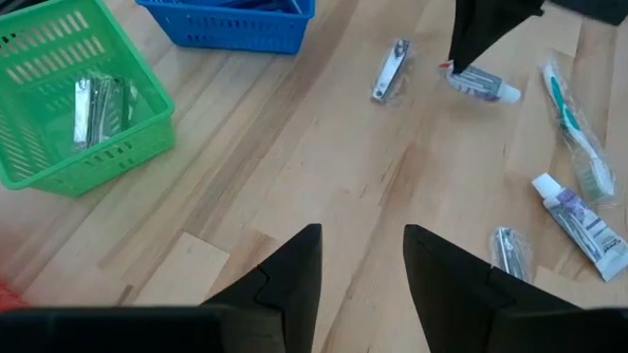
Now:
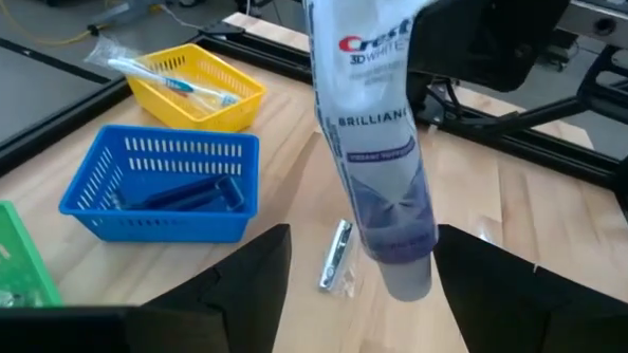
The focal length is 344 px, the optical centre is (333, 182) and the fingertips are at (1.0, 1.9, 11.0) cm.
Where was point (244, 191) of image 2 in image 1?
out of view
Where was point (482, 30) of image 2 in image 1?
out of view
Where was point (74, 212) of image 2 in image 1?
[148, 4]
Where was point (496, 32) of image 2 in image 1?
out of view
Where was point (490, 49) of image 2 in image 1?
out of view
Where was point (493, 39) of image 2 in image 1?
out of view
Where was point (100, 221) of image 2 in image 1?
[172, 18]
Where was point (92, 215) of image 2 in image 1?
[164, 8]
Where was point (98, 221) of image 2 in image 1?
[170, 18]
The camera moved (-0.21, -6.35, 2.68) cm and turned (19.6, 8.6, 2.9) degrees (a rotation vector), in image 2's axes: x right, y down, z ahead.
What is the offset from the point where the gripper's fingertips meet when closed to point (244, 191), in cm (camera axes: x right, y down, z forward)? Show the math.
In image 1: out of view, so can't triangulate
Estimated depth ≈ 35.8 cm
Right of the camera = (x - centre x) × depth / focal length = (244 - 333) × 35.8 / 344 = -9.3 cm
Down from the camera = (y - centre y) × depth / focal length = (191 - 182) × 35.8 / 344 = 0.9 cm
From the fingertips = (right, down, depth) - fingertips = (-9.3, 0.9, 35.8) - (1.0, 1.9, 11.0) = (-10.3, -1.0, 24.8) cm
Is that point where the fingertips would close? no
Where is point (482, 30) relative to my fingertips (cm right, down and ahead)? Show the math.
In image 1: out of view, so can't triangulate
Estimated depth ≈ 11.7 cm
Right of the camera = (x - centre x) × depth / focal length = (482 - 333) × 11.7 / 344 = 5.1 cm
Down from the camera = (y - centre y) × depth / focal length = (30 - 182) × 11.7 / 344 = -5.2 cm
From the fingertips = (right, down, depth) - fingertips = (5.1, -5.2, 11.7) - (1.0, 1.9, 11.0) = (4.1, -7.1, 0.7) cm
Is that point where the fingertips would close? no
